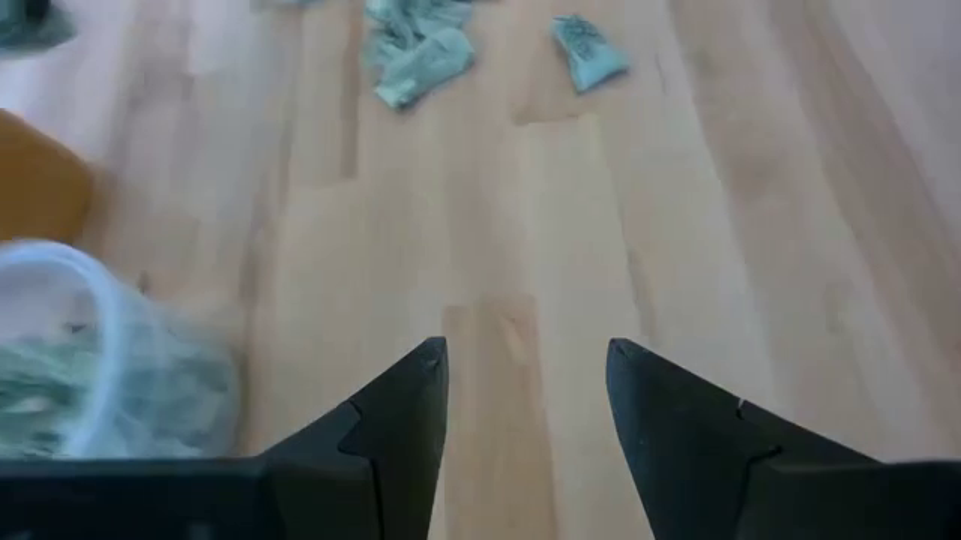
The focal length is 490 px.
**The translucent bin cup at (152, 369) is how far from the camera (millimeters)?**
168 millimeters.

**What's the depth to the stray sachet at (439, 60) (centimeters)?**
27 centimeters.

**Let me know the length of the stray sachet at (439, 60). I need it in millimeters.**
60 millimeters.

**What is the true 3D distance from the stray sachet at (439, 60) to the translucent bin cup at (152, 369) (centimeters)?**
21 centimeters.

